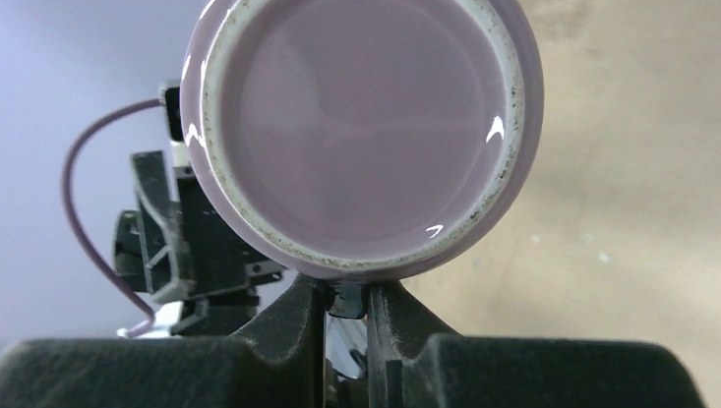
Can you tell me whether point <270, 28> or point <65, 40> is closer to the camera? point <270, 28>
Estimate the distance from the camera to point <621, 145>. Measure in centimetres. Just the number. 31.5
Can you tell me whether point <367, 107> or point <210, 265> is closer to the camera? point <367, 107>
Depth to point <18, 270>, please. Measure in centimetres. Just the number. 65.3
depth of point <243, 170>
Measure in centimetres. Just the number. 9.9
How much is the distance from point <65, 40> to point <367, 107>, in centimetres? Just the number. 70.7
